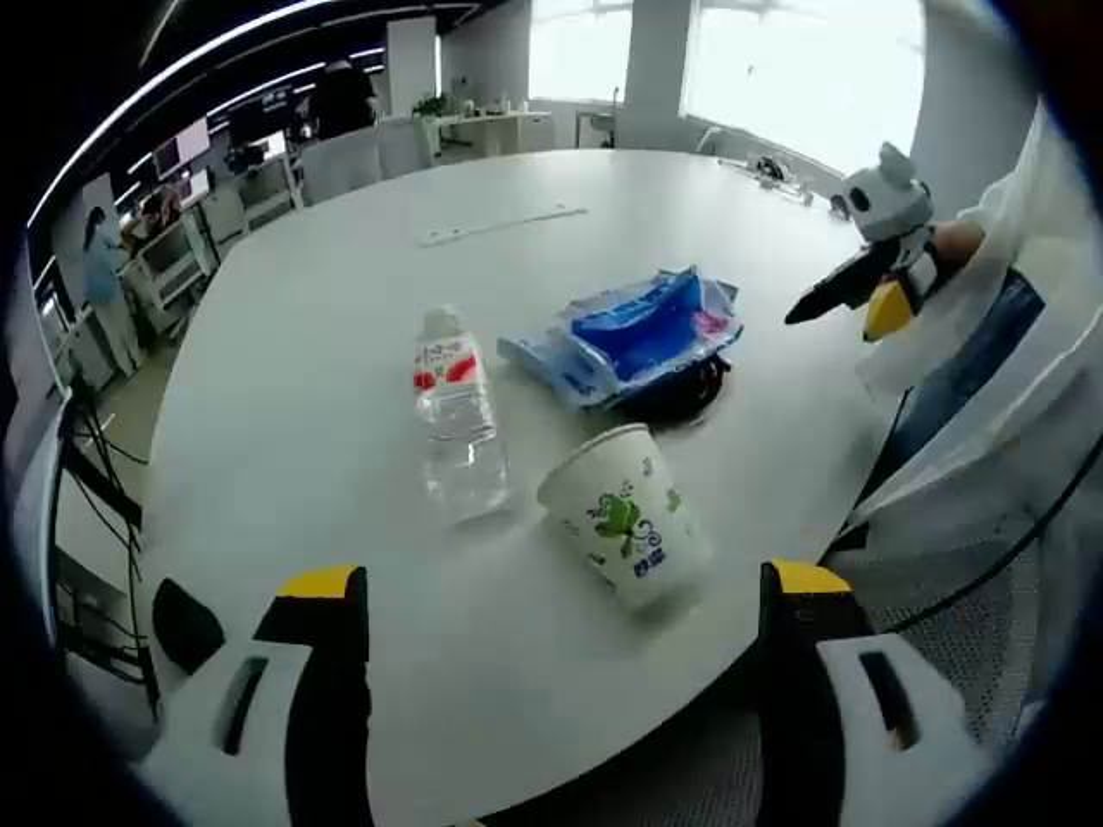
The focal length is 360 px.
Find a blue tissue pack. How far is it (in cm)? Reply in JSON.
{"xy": [614, 343], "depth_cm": 25.5}
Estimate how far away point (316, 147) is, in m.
0.711
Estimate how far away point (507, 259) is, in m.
0.433
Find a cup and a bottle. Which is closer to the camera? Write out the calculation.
Cup: at (614, 498), depth ≈ 16.7 cm
Bottle: at (466, 466), depth ≈ 20.7 cm
Comparison: 16.7 < 20.7
Closer: cup
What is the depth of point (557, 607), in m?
0.184
